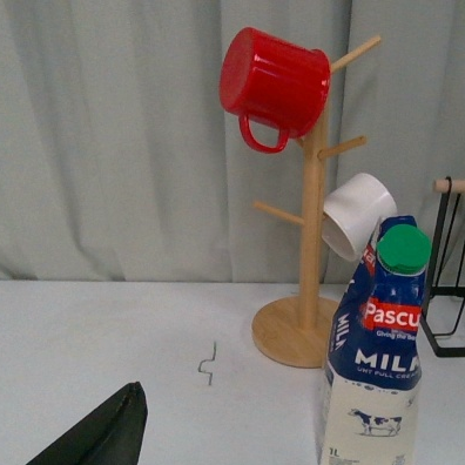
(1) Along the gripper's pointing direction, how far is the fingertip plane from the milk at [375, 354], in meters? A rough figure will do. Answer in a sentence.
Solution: The forward distance from the fingertips along the gripper's axis to the milk at [375, 354] is 0.16 m.
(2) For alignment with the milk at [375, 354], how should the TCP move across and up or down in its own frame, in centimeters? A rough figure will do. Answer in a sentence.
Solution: To line the gripper up with the milk at [375, 354] in its own frame, it should move 5 cm to the right and 12 cm down.
